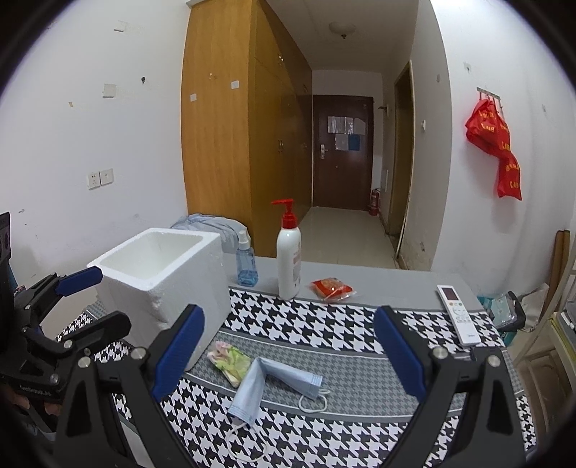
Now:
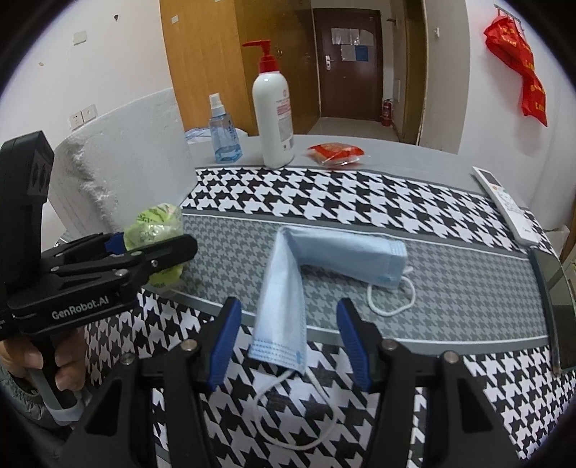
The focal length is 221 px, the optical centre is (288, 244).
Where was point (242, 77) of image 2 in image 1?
[247, 173]
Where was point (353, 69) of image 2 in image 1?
[345, 158]
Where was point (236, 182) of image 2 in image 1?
[258, 309]
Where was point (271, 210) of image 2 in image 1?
[288, 338]
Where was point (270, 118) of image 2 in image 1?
[287, 265]
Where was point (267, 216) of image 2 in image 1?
[286, 343]
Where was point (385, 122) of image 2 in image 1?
[372, 211]
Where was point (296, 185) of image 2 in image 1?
[303, 318]
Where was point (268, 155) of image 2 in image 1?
[283, 291]
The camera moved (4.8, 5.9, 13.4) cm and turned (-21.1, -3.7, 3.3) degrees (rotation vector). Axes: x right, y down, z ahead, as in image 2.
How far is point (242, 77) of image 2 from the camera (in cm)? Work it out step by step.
Match in image 1: (247, 173)
Lens distortion: too large to triangulate
Depth ≈ 104.0 cm
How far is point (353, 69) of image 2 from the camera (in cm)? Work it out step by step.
Match in image 1: (345, 158)
Lens distortion: too large to triangulate
Depth ≈ 251.7 cm
